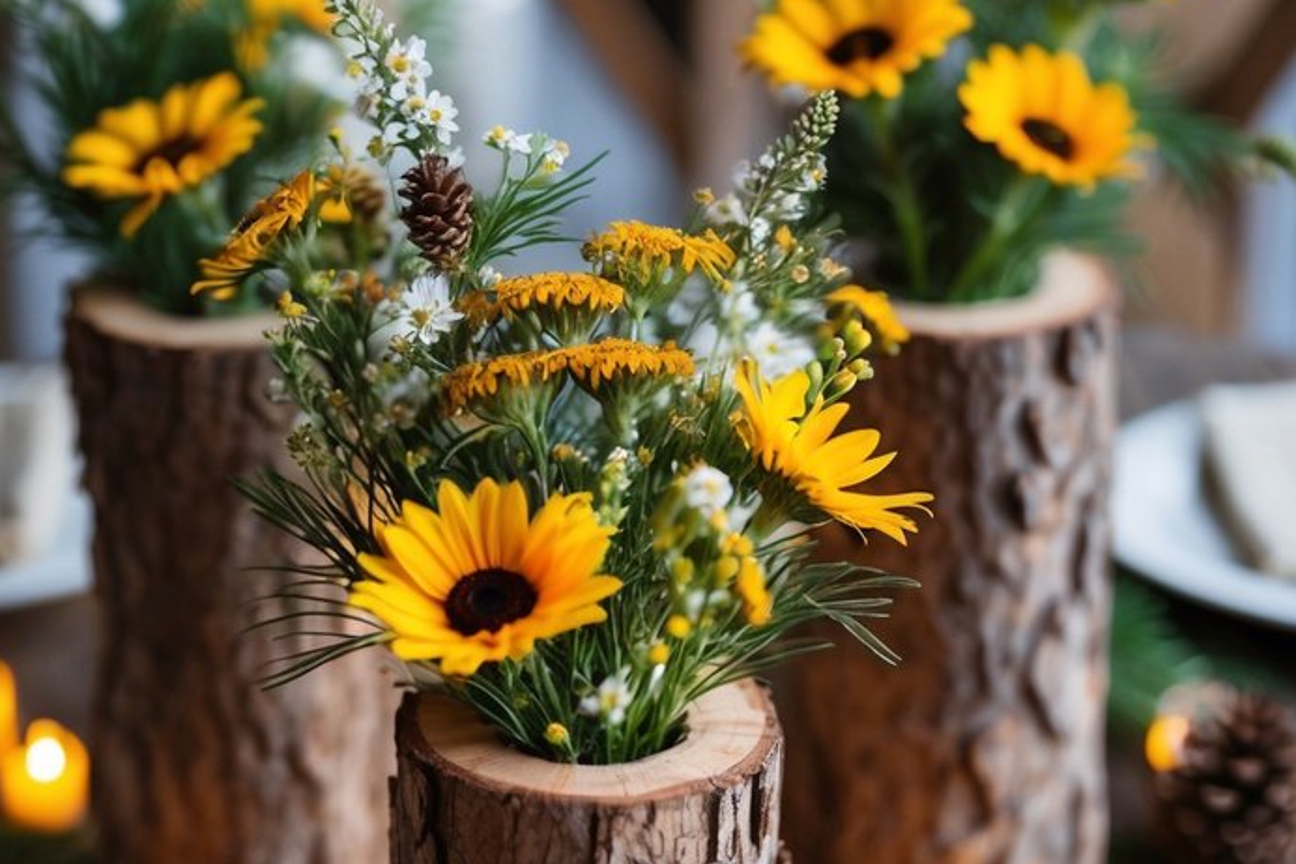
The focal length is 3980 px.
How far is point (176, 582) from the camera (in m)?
1.317
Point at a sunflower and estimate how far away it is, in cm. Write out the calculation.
Location: (485, 576)
Opposite edges: (350, 601), (606, 548)
Apparent span = sqrt((606 - 350)^2 + (601 - 548)^2) = 261 px
Actual span: about 6.4 cm
Depth = focal length * actual span / apparent span = 3980 * 6.4 / 261 = 97.6 cm
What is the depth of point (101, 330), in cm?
129.5
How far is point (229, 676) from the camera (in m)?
1.325
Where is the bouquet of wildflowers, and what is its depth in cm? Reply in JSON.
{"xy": [560, 417], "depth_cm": 105.8}
